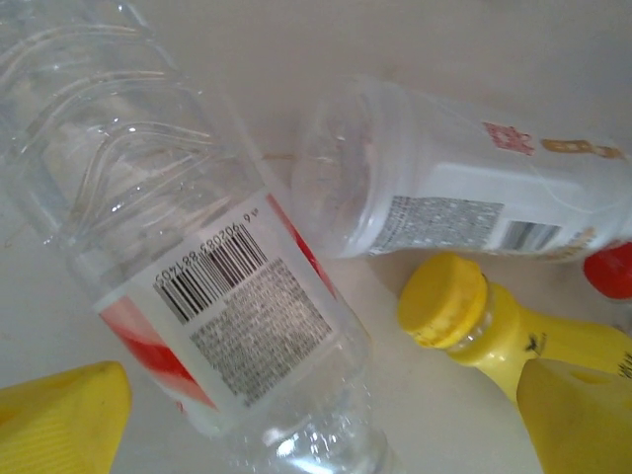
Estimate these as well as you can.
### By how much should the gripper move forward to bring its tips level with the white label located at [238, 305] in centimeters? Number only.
1.7

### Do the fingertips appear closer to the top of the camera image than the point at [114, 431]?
Yep.

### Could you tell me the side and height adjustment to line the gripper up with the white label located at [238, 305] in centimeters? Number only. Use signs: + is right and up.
-2.3, 1.0

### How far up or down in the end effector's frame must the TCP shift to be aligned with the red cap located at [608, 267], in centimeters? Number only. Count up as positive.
-3.3

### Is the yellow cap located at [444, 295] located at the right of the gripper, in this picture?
Yep.

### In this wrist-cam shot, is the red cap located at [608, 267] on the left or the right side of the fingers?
right

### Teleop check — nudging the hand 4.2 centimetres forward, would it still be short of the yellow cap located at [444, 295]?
Yep.

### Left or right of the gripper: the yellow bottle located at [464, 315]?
right

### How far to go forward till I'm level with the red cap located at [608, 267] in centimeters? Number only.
11.2

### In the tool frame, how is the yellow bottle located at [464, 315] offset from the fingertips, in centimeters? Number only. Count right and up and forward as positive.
5.8, -2.5, 5.9

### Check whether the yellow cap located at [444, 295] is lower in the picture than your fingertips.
Nope.

